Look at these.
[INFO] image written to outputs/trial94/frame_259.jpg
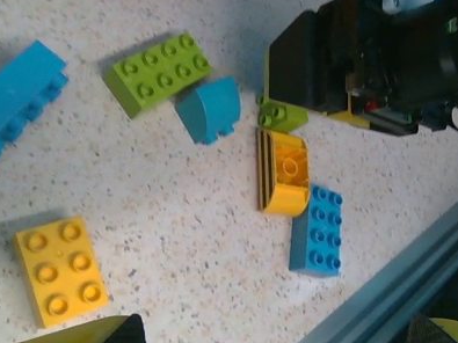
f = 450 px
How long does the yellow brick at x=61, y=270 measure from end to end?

1.9 inches

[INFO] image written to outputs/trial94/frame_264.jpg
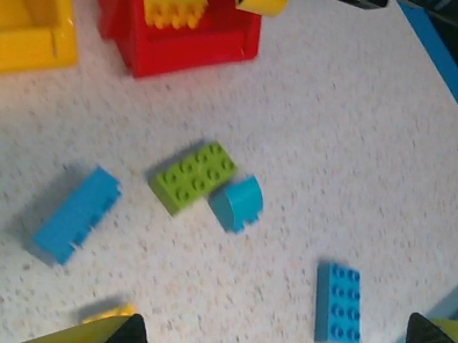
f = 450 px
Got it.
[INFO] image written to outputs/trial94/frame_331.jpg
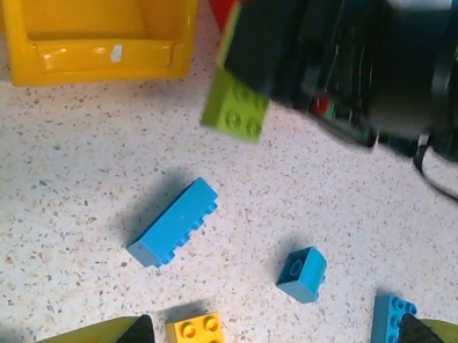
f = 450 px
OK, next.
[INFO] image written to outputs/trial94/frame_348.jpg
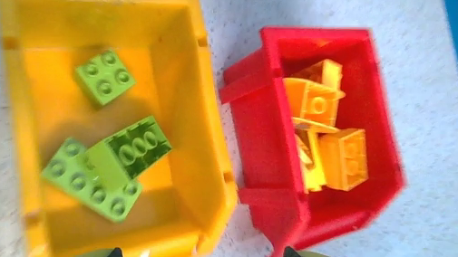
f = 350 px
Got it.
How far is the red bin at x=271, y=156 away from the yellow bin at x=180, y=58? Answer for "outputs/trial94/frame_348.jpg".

4.0 inches

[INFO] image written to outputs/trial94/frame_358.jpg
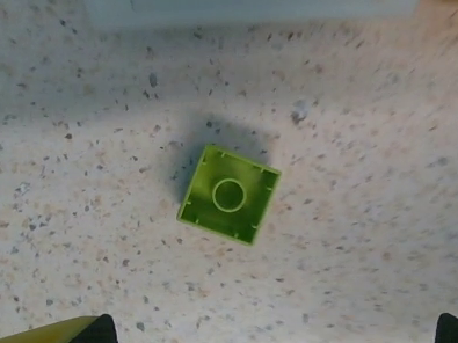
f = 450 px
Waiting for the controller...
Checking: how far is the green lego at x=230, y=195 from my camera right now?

6.9 inches

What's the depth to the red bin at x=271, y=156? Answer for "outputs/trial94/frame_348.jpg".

10.6 inches

